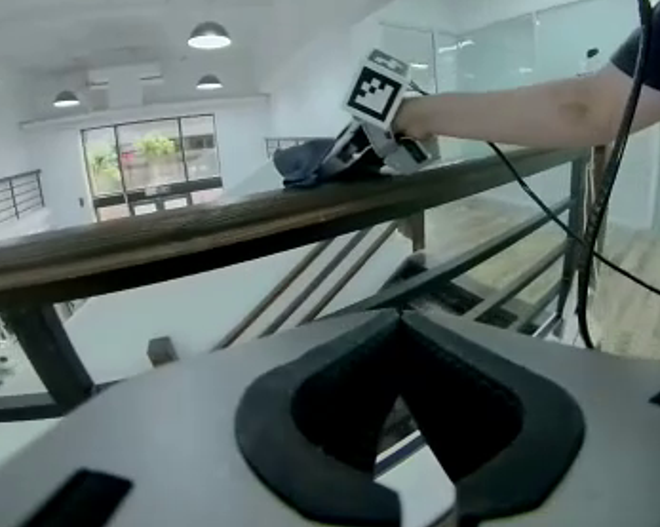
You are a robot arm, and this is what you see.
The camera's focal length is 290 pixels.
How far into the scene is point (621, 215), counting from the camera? ~186 centimeters
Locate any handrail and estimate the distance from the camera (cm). (147, 236), 30 centimeters
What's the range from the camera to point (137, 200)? ~638 centimeters
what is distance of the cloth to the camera ~36 centimeters
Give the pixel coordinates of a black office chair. I can't spot any black office chair.
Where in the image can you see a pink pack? I'd need a view that shows the pink pack, and this one doesn't.
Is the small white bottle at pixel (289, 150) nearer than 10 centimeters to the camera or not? This image doesn't seem to have a small white bottle in it.
